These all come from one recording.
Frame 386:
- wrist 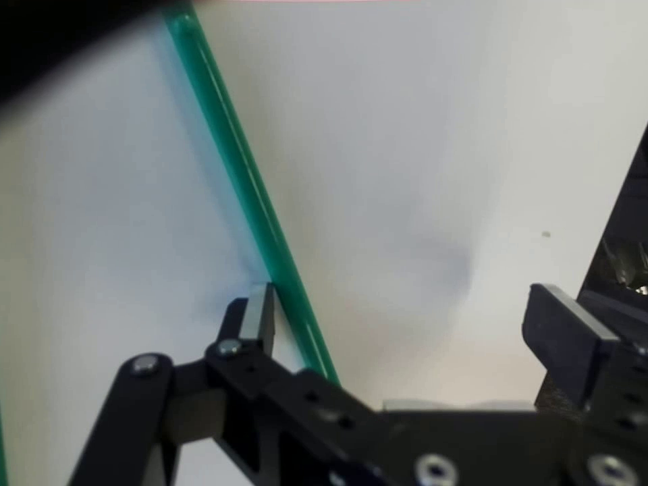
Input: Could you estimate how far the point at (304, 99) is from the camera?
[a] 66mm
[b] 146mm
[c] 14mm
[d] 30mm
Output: b
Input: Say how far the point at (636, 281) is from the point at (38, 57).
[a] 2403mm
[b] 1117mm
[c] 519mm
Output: b
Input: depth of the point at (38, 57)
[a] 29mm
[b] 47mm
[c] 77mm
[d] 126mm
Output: d
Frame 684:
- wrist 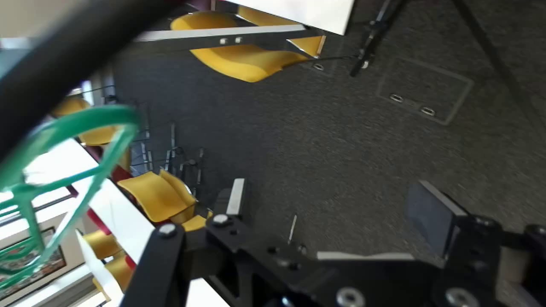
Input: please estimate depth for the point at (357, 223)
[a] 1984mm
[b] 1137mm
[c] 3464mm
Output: a
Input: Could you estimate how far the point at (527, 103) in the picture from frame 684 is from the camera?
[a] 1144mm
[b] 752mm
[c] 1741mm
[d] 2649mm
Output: a
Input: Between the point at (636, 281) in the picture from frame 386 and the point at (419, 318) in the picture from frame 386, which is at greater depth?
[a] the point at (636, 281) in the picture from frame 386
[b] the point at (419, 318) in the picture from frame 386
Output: a
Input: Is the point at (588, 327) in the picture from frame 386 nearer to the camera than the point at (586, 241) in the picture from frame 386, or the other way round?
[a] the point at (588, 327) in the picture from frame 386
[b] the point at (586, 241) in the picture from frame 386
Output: a
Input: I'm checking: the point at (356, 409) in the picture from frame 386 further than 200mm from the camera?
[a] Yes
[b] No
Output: b
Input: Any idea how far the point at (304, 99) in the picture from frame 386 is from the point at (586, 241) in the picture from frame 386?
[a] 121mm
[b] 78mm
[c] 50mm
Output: a
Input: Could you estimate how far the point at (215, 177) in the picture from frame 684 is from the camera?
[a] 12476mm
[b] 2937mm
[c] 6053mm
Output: b
